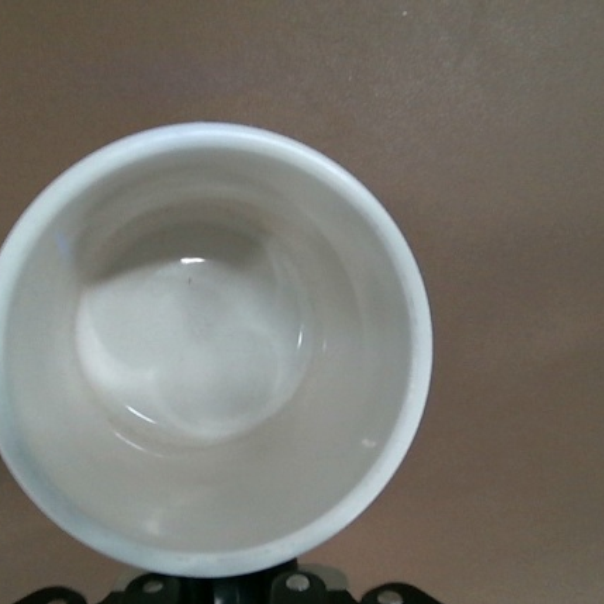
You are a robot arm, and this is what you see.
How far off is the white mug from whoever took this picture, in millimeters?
Seen from the camera, the white mug lies at a depth of 182 millimetres.

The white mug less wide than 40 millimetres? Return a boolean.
False

